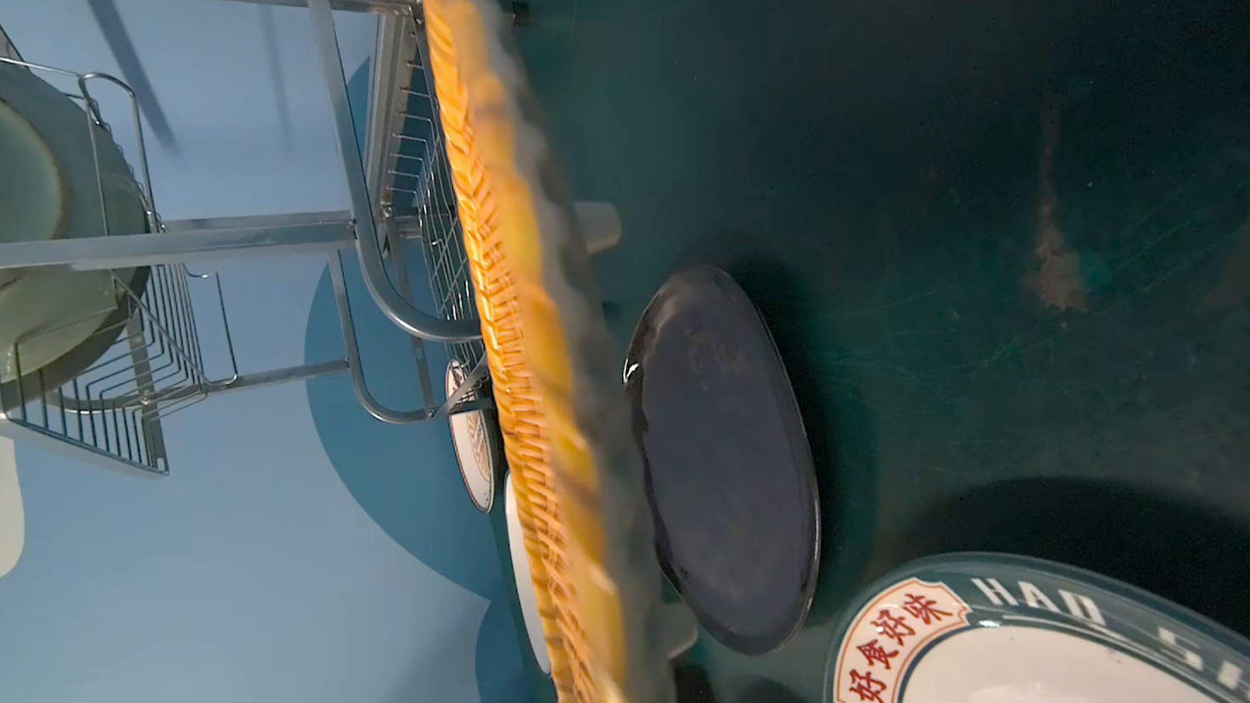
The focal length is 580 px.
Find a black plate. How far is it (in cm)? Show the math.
Location: (711, 395)
Endpoints: (690, 269), (763, 653)
Span in the image = √((763 - 690)² + (653 - 269)²) = 391 px
Actual span ≈ 18.7 cm
Distance = focal length · actual span / span in the image = 580 · 18.7 / 391 = 27.7 cm
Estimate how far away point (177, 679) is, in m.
0.696
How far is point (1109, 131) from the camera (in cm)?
15.2
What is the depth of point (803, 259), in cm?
24.8
